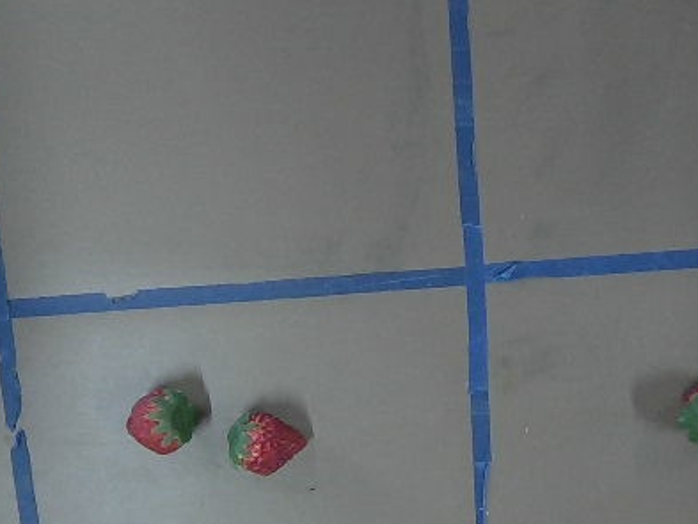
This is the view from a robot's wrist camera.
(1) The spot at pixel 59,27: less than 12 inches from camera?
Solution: no
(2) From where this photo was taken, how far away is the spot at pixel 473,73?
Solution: 16.3 inches
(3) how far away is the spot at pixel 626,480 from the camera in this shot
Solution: 17.2 inches
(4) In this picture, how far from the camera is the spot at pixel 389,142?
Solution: 16.5 inches
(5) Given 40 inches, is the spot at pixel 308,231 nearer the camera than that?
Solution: yes
